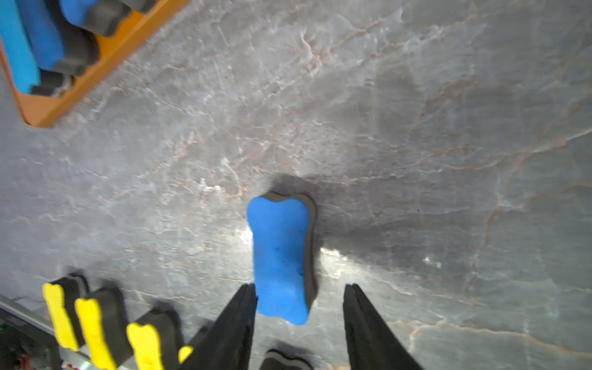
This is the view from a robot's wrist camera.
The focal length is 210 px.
tool tip to the blue eraser at <280, 217>	0.037 meters
